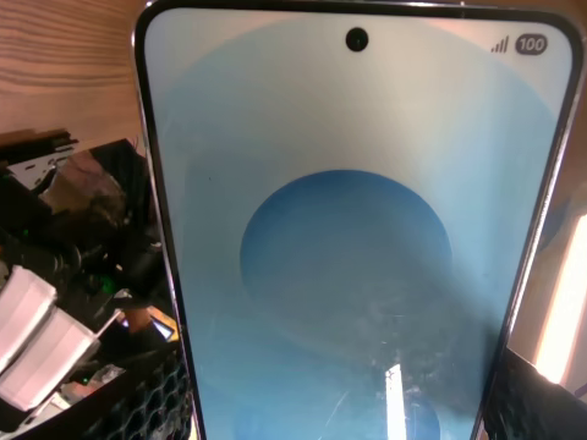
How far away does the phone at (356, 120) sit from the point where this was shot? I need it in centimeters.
6.8 centimeters
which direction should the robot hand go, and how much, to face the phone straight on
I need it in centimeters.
right: 0.3 centimeters, up: 5.8 centimeters
